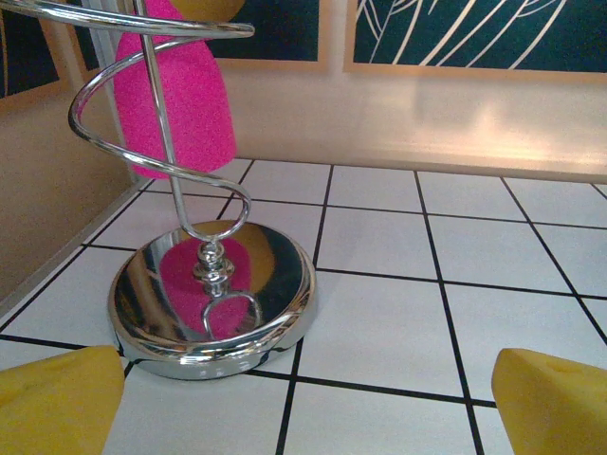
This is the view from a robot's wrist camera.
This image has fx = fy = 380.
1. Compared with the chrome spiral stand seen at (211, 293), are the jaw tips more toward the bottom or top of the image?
bottom
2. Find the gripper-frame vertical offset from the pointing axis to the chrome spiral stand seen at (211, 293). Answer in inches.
down by 3.1 inches
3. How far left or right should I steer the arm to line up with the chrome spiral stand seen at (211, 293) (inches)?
left by 2.5 inches
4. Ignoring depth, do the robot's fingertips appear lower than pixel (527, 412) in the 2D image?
no
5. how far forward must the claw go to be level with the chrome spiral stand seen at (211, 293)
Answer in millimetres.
138 millimetres
